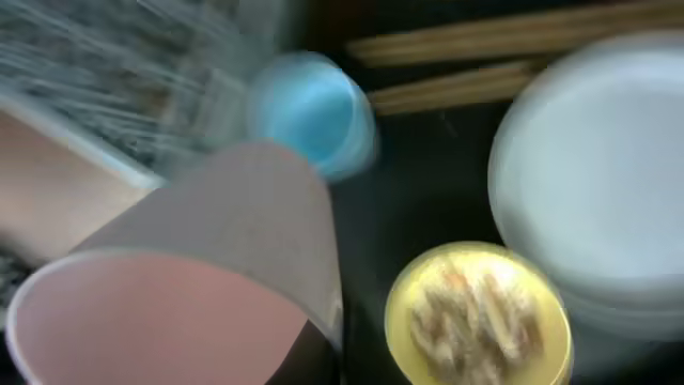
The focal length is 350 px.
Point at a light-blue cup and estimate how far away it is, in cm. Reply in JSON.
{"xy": [310, 112], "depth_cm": 26.7}
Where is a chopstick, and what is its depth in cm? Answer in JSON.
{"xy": [554, 31], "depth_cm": 26.4}
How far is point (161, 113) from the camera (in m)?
0.359
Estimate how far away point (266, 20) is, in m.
0.281
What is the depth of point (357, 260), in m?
0.312
